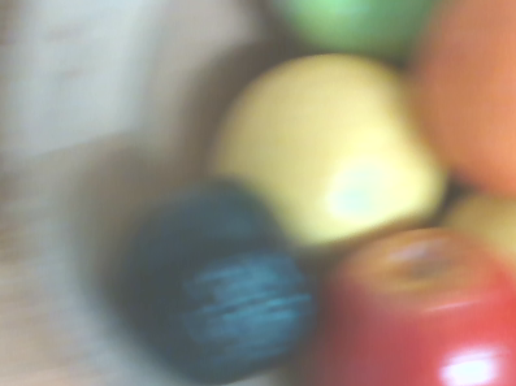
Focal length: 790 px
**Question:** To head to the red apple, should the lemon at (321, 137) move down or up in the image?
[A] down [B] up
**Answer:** A

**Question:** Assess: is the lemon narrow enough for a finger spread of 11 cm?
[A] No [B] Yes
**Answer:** B

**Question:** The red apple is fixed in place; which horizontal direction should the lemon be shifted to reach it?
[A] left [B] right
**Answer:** B

